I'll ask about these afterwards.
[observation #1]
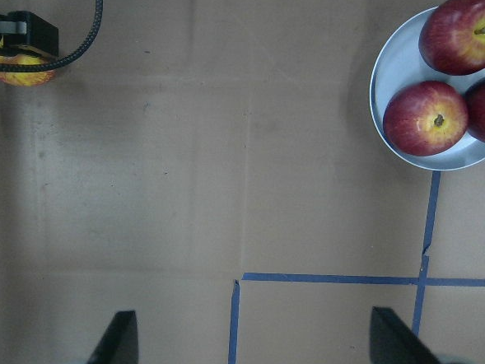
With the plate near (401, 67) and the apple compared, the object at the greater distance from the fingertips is the plate.
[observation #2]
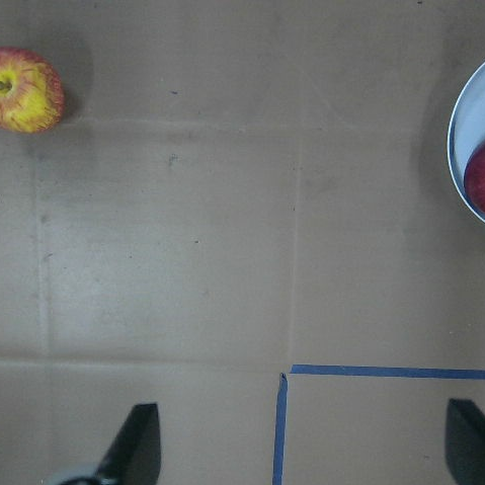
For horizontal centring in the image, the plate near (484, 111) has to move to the left.
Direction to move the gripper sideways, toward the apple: left.
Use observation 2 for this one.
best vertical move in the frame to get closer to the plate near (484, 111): up
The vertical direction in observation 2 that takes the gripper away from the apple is down.
